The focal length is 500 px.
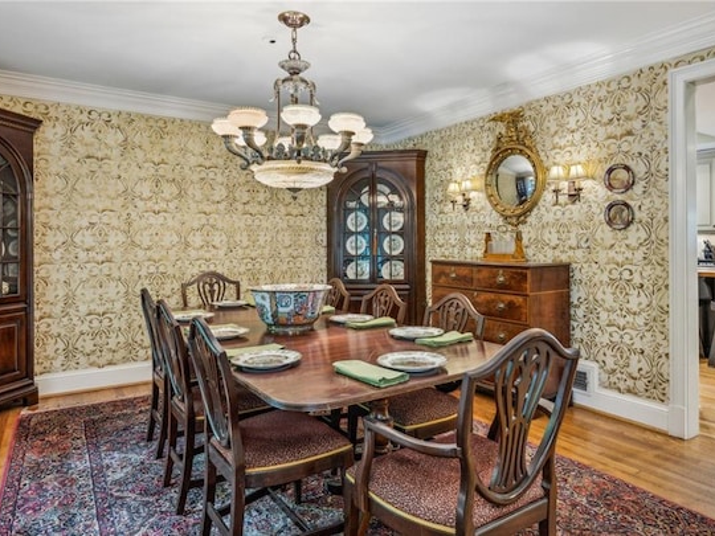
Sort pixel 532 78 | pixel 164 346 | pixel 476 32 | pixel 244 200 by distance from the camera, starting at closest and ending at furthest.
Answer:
pixel 164 346, pixel 476 32, pixel 532 78, pixel 244 200

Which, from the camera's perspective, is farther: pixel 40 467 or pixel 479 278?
pixel 479 278

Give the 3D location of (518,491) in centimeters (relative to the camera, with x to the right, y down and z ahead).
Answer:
(49, 68, 149)

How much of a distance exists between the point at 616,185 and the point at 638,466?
1854 millimetres

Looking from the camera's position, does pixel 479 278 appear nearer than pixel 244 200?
Yes

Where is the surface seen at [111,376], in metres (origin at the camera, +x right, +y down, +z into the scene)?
(-2.16, 0.96, 4.52)

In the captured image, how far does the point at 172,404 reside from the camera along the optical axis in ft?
8.44

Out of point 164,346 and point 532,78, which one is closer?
point 164,346

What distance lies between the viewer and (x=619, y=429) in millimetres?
3220

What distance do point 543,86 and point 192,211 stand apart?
3320mm

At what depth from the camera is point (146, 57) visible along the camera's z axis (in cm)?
365

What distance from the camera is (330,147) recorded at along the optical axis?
125 inches

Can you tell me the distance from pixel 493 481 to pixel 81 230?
4.13 meters

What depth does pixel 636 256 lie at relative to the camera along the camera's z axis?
10.9 ft

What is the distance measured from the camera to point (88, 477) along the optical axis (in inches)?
105

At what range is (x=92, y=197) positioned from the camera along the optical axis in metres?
4.42

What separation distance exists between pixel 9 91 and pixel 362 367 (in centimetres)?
399

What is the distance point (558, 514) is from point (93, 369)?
3.92m

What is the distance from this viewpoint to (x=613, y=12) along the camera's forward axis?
282 centimetres

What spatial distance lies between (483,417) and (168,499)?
2090mm

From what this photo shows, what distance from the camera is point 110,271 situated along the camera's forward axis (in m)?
4.51

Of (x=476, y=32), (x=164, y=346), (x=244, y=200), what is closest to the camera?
(x=164, y=346)

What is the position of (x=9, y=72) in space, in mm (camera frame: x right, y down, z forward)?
(-2696, -1525, 4021)
